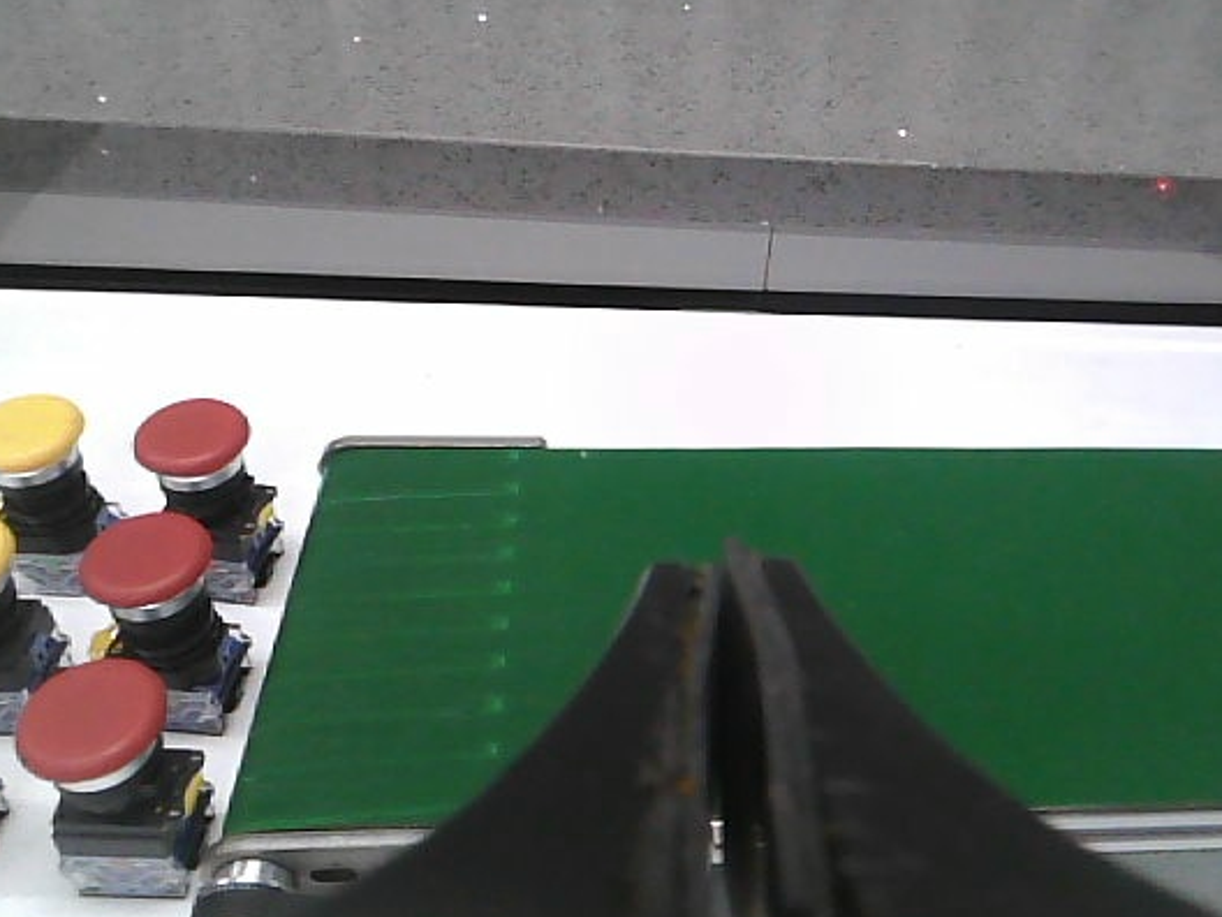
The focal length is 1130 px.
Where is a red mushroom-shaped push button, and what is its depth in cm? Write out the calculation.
Position in the image: (93, 725)
Edge pixels: (91, 663), (91, 788)
Size in the image = 788 - 663 = 125 px
Physical size ≈ 3.5 cm
Distance = focal length × physical size / size in the image = 1130 × 3.5 / 125 = 31.6 cm
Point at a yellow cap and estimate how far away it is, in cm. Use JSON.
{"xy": [31, 431], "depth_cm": 40.0}
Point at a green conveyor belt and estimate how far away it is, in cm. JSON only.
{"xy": [1132, 628], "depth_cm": 37.1}
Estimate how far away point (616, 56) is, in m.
0.635
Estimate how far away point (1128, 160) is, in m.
0.576
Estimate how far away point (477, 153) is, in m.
0.551
